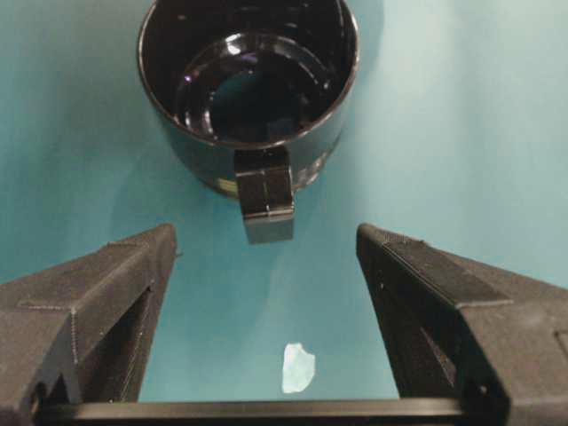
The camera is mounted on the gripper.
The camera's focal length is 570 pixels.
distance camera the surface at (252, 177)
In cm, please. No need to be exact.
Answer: Roughly 17 centimeters.
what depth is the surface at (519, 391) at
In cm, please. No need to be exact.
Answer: It's roughly 8 centimeters from the lens.
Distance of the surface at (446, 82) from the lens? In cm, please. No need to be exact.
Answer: 25 centimeters, roughly.
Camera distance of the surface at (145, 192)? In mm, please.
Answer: The depth is 235 millimeters.
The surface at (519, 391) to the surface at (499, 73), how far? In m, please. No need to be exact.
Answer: Around 0.20 meters, point to point.
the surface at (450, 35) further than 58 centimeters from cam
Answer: No.
